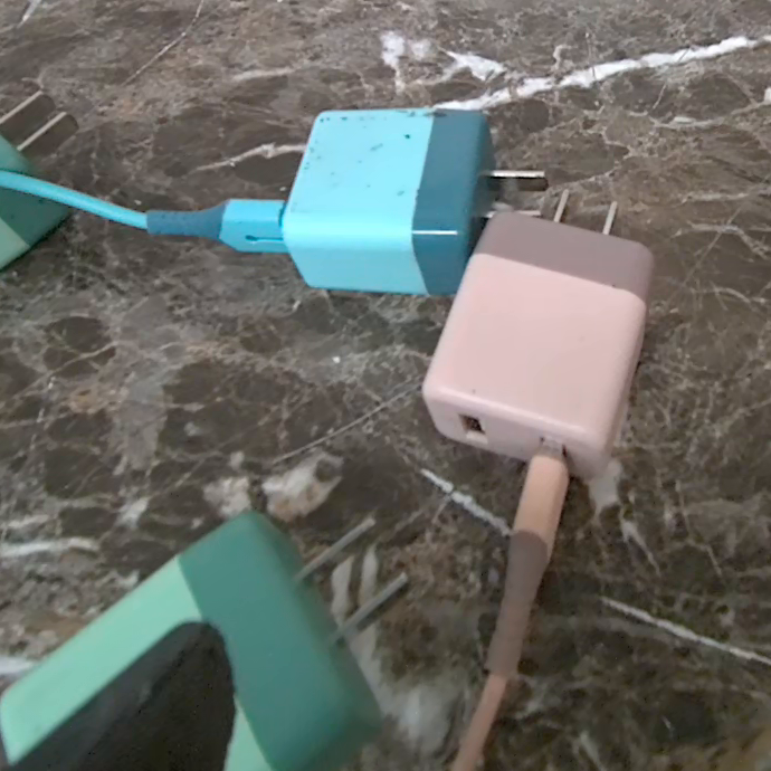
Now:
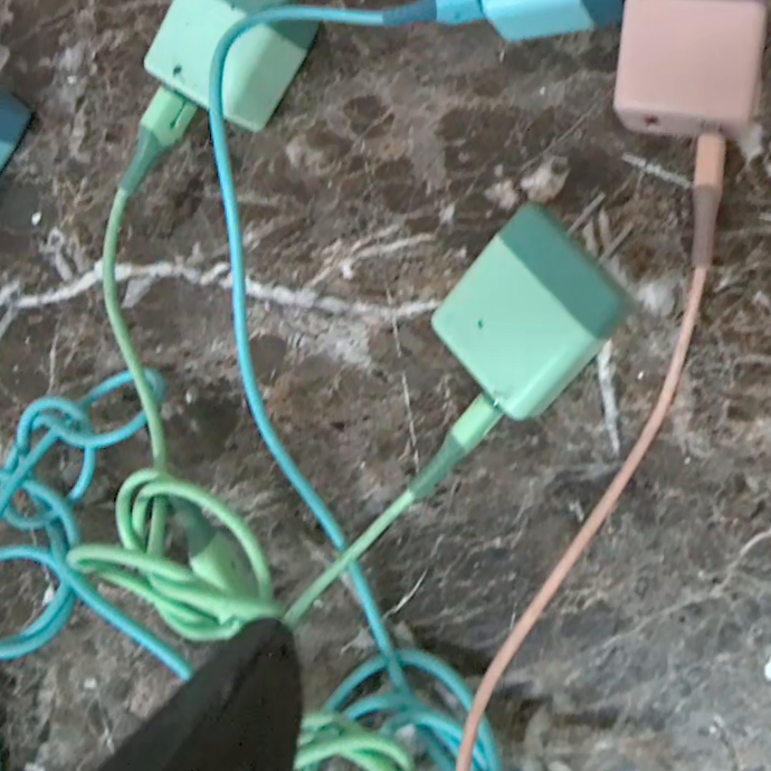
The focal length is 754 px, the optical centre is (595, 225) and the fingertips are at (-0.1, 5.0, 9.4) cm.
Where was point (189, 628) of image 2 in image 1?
out of view
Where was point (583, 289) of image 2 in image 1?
[293, 682]
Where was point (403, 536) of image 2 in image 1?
out of view
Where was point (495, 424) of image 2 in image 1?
out of view
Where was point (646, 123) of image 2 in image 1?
[465, 427]
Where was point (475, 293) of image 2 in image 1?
[93, 657]
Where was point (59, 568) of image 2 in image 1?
out of view
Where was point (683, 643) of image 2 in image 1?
out of view
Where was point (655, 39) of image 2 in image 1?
[496, 306]
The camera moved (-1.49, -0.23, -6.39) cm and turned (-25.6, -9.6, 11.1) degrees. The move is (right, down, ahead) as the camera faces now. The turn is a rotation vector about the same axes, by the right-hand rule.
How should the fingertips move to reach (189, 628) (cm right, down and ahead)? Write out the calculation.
In image 1: out of view, so can't triangulate
Depth by eye ≈ 23.7 cm
Right of the camera ≈ -12.8 cm
Down from the camera ≈ 11.9 cm
Offset = (right, down, depth) − fingertips = (-12.8, 11.9, 23.7) − (-0.1, 5.0, 9.4) = (-12.7, 6.9, 14.3) cm
Would closing now pinch that exact spot? no
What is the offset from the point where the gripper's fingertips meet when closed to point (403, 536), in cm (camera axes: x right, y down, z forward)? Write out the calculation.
In image 1: out of view, so can't triangulate
Depth by eye ≈ 23.6 cm
Right of the camera ≈ -6.0 cm
Down from the camera ≈ 9.1 cm
Offset = (right, down, depth) − fingertips = (-6.0, 9.1, 23.6) − (-0.1, 5.0, 9.4) = (-5.9, 4.1, 14.2) cm
Would closing now pinch that exact spot? no
